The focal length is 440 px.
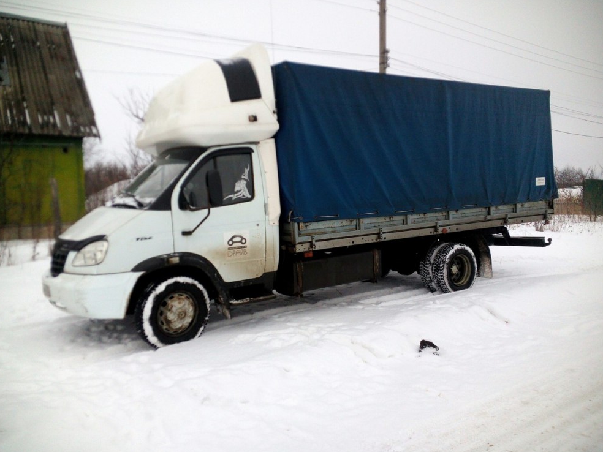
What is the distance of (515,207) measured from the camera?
8525 millimetres

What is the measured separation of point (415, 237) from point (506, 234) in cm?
228

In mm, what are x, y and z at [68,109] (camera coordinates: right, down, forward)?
(-8414, -4189, 15821)

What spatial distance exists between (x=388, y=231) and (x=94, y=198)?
1540cm

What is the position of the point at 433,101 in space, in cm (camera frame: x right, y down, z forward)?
(221, -208, 739)

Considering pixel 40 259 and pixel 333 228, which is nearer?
pixel 333 228

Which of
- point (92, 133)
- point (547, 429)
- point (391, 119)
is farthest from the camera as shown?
point (92, 133)

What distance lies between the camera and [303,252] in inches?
249

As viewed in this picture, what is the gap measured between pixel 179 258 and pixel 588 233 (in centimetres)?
1600

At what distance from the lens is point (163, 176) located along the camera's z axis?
5650 millimetres

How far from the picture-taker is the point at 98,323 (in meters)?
6.36

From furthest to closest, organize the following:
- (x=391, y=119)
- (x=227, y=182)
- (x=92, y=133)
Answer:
(x=92, y=133), (x=391, y=119), (x=227, y=182)

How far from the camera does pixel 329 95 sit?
624cm

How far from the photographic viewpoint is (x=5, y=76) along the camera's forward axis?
50.0 ft

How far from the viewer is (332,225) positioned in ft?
20.7

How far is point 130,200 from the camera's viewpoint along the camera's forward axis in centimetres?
560

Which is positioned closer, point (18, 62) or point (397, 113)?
point (397, 113)

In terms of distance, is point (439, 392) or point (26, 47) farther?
point (26, 47)

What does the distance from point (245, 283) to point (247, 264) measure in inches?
10.4

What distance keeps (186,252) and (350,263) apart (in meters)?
2.64

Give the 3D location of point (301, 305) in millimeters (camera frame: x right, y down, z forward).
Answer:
(4, 1321, 7348)

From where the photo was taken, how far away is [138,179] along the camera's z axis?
238 inches

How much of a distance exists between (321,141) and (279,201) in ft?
3.37
